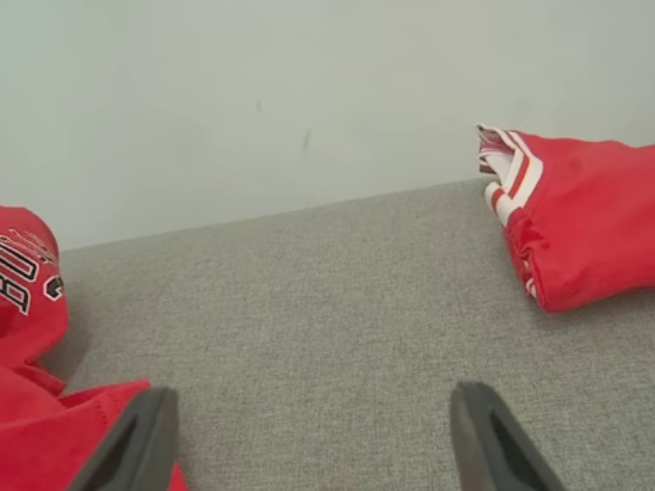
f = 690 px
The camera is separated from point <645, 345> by 22.1 cm.
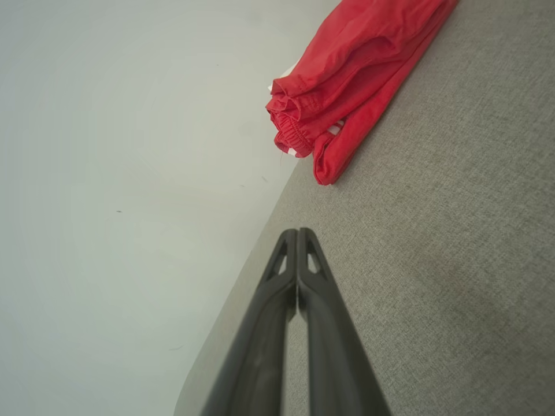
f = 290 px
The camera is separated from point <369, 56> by 20.9 cm.
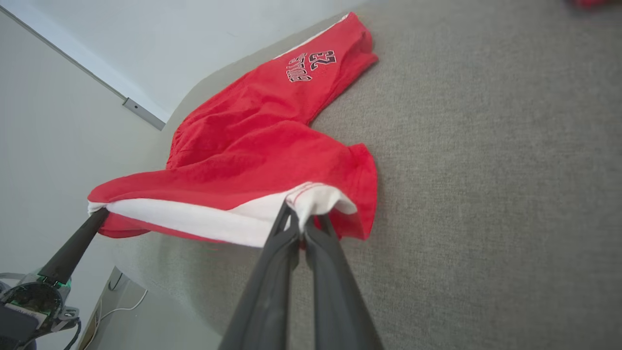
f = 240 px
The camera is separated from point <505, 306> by 9.2 cm.
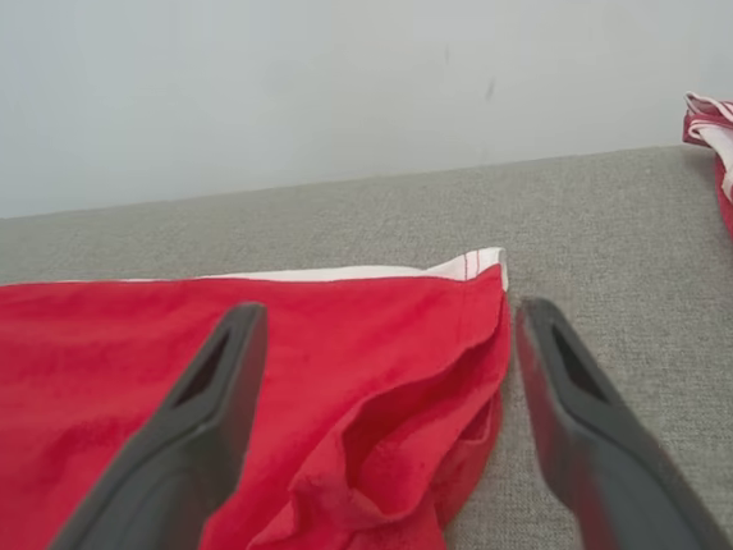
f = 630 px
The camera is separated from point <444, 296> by 21.2 cm.
